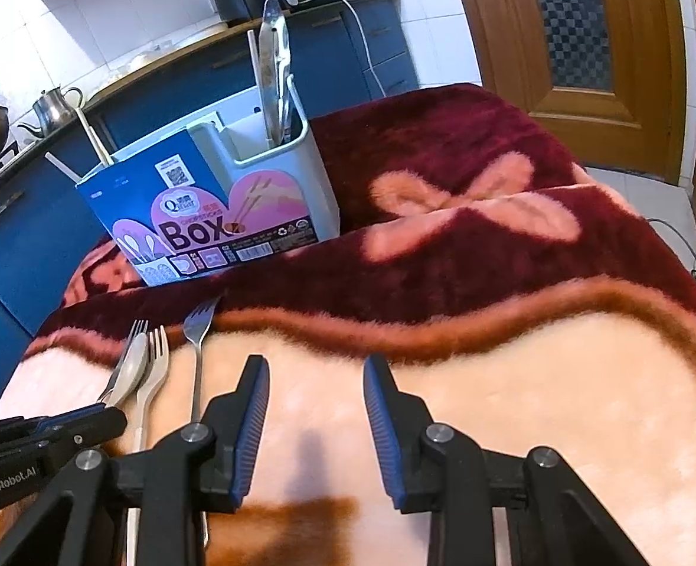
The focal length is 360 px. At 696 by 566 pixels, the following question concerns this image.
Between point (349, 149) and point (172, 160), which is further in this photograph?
point (349, 149)

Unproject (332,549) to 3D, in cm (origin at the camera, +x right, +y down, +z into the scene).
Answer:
(-0.3, 9.8, 10.7)

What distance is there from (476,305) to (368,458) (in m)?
0.09

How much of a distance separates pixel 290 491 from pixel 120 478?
8.3 cm

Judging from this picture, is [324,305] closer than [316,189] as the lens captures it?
Yes

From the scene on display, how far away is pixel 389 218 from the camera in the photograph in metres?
0.29

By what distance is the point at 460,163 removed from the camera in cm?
28.6

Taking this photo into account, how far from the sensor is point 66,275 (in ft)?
1.81

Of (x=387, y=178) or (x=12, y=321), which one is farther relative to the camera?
(x=12, y=321)

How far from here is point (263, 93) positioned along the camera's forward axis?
0.23 meters

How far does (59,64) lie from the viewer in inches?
27.82

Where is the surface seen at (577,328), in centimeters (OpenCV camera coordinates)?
(10.7, 2.2, 14.3)

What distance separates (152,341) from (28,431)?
11.1 centimetres

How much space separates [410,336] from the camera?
0.568 ft

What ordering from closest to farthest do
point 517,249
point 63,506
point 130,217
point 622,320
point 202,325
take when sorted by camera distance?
point 63,506, point 622,320, point 517,249, point 202,325, point 130,217

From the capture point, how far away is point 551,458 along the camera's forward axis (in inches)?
2.72

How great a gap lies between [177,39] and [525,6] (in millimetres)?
1275

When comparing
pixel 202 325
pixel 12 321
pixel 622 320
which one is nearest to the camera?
pixel 622 320

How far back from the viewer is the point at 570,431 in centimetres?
11.2

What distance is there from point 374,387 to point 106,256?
1.365ft

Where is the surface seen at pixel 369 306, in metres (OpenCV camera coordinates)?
(0.012, 0.013, 0.195)

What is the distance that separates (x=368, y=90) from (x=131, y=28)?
89.0 cm

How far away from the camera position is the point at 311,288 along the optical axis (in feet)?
0.73
